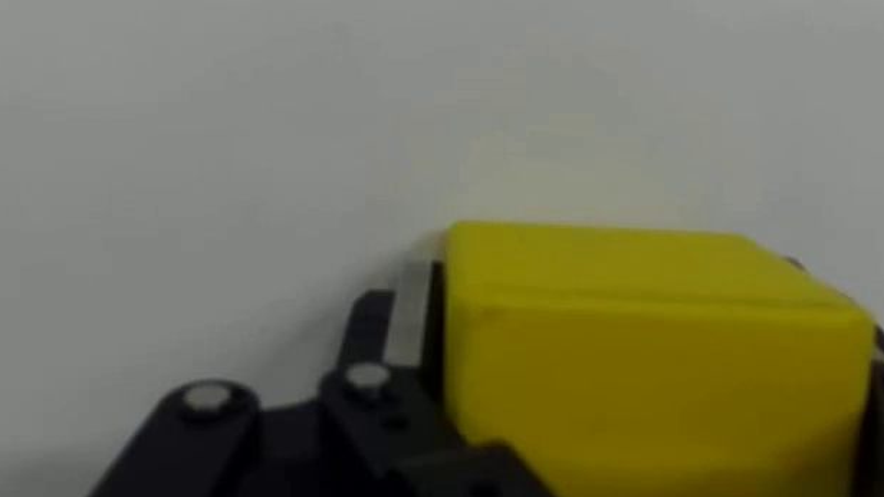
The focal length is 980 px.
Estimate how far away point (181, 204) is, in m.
0.16
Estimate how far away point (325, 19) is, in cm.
16.1
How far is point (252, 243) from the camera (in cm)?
16.4
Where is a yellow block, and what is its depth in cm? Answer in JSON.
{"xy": [659, 402], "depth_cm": 12.5}
